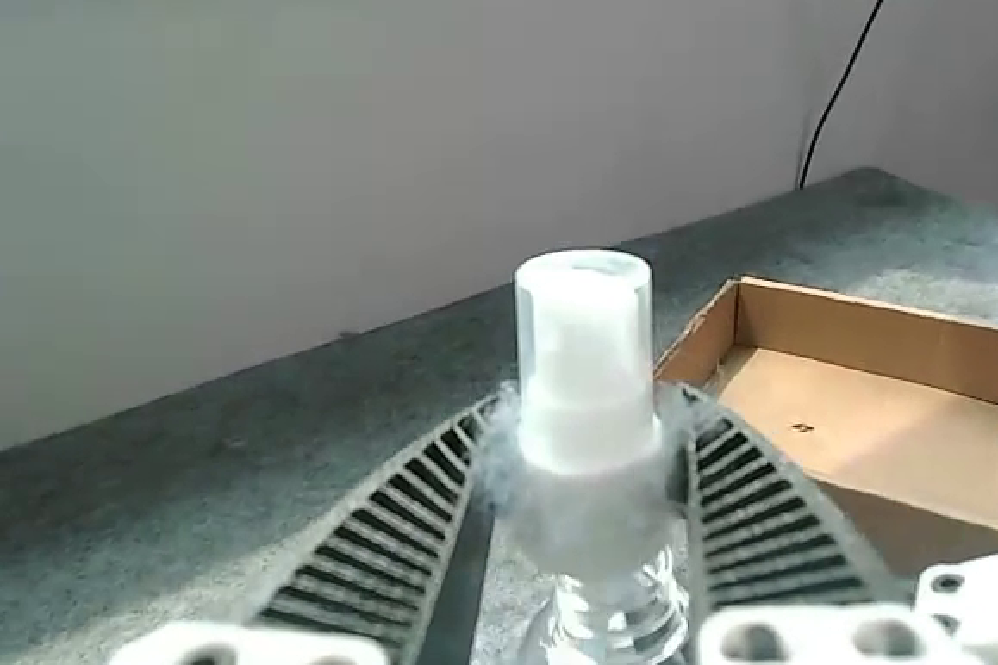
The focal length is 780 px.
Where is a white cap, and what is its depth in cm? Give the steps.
Position in the image: (583, 300)
Edges: (586, 250), (591, 472)
Apparent span = sqrt((591 - 586)**2 + (472 - 250)**2) = 222 px
Real span ~ 2.9 cm
Depth = focal length * real span / apparent span = 780 * 2.9 / 222 = 10.2 cm
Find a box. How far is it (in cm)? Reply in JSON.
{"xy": [914, 412], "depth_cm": 39.1}
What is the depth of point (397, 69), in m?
0.45
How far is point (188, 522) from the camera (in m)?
0.35
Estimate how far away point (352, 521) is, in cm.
9.6
